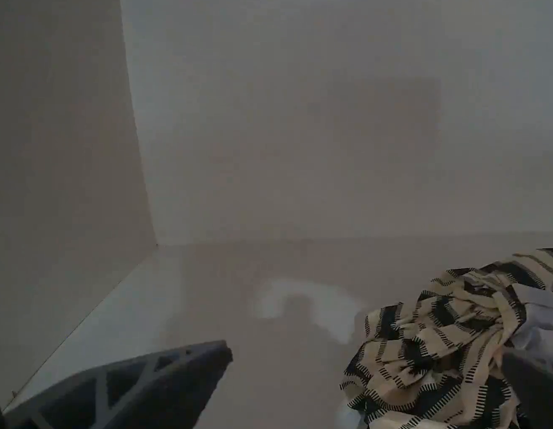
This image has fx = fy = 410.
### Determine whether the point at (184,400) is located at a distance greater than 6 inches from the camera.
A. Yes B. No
B

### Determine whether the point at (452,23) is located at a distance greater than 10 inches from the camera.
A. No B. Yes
B

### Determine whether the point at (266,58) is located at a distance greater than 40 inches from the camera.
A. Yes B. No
B

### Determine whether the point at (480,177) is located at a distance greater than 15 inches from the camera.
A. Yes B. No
A

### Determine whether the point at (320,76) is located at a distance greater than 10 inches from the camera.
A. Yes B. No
A

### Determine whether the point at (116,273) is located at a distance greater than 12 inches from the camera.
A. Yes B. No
A

